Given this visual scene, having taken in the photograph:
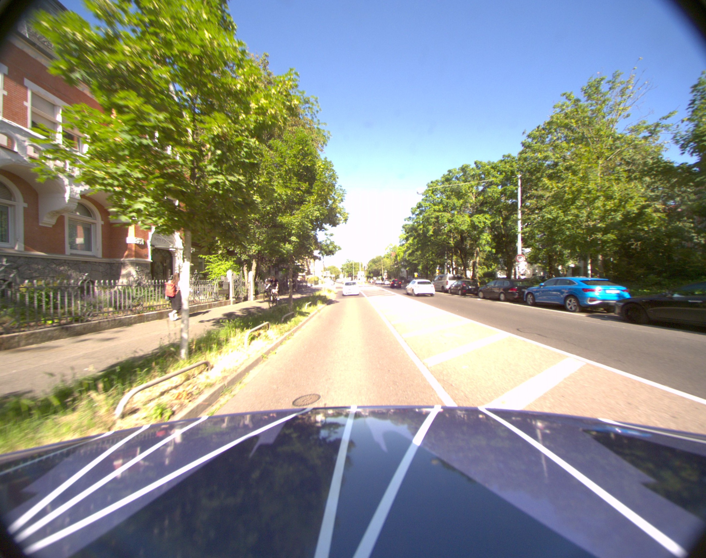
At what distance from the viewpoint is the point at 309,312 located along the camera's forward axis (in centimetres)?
1212

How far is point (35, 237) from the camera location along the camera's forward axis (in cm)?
1000

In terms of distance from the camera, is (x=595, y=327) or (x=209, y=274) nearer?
(x=595, y=327)

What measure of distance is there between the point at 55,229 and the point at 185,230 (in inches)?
486

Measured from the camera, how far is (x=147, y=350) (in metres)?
5.68

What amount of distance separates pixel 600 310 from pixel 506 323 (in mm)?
3997

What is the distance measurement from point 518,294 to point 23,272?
2339cm

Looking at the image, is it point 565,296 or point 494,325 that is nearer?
point 494,325

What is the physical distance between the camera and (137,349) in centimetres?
571

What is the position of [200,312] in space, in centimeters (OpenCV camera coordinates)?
(-684, 137, 1103)

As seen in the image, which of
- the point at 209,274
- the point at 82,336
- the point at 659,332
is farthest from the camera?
the point at 209,274

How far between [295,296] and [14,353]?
56.0 feet

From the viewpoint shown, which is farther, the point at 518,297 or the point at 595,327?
the point at 518,297

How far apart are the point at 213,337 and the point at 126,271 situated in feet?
35.7

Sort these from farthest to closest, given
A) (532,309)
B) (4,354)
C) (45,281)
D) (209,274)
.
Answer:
1. (209,274)
2. (532,309)
3. (45,281)
4. (4,354)

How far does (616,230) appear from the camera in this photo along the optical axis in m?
11.2

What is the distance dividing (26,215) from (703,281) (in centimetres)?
3169

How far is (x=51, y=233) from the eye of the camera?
10528 mm

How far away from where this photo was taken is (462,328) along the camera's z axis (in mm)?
8422

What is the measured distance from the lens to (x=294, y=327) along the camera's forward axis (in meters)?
8.41

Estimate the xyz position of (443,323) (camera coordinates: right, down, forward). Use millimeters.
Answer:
(3467, 1603, 9679)

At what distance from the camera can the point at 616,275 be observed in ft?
53.8

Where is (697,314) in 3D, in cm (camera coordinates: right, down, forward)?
(898, 84, 648)
